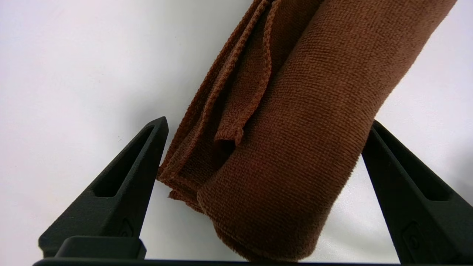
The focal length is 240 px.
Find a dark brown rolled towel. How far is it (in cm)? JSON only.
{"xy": [295, 129], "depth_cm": 8.6}
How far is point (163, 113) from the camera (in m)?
0.145
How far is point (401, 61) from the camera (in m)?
0.092
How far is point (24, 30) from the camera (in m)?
0.144
